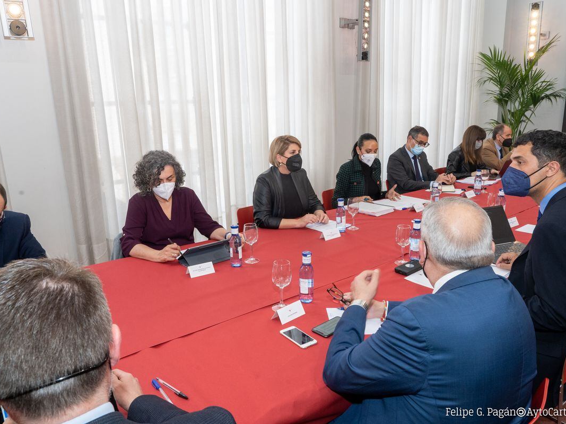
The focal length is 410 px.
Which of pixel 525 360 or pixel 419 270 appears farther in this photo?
pixel 419 270

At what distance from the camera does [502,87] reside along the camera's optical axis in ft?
25.1

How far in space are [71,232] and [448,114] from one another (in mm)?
6640

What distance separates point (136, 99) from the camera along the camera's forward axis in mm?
4265

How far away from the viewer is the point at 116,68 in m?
4.09

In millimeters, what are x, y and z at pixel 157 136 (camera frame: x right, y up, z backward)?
(-1347, 813, -4440)

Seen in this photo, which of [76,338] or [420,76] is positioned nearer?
[76,338]

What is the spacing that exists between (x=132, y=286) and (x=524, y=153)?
2.30m

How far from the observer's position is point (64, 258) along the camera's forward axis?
103 centimetres

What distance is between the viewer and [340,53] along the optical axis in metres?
6.02

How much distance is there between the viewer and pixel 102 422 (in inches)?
33.0

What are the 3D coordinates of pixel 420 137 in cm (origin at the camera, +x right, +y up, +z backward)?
(160, 87, -478)

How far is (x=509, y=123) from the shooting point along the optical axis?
7.76 meters

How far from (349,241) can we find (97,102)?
9.42ft

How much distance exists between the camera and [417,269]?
2.32 metres

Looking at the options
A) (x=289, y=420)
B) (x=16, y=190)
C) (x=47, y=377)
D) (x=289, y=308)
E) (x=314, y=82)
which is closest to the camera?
(x=47, y=377)

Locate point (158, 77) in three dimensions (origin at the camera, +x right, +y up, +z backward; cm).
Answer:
(-133, 144, -442)

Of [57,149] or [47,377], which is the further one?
[57,149]

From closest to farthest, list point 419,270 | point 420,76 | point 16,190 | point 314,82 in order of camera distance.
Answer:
point 419,270 → point 16,190 → point 314,82 → point 420,76

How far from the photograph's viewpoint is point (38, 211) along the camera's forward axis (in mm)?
3968

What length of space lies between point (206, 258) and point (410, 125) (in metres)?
5.45

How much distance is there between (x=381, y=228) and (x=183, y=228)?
151cm

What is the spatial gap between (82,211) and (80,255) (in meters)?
0.45
